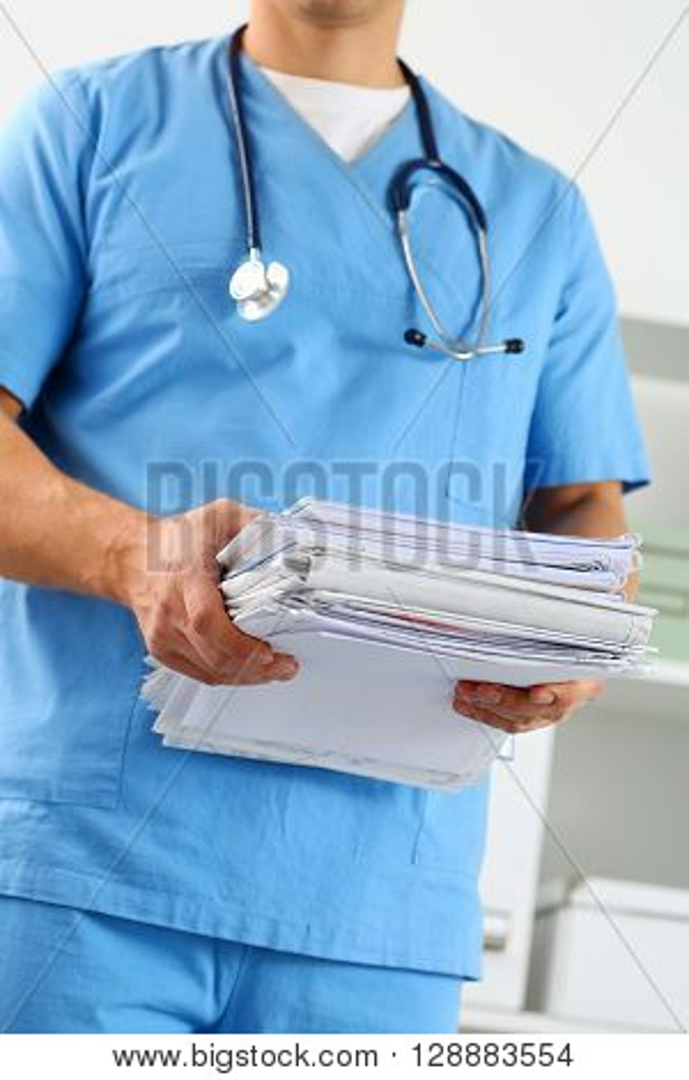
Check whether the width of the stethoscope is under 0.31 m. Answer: yes
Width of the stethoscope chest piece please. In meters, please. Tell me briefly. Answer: Probably around 0.04 m.
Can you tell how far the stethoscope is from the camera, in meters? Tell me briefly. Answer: About 1.63 m.
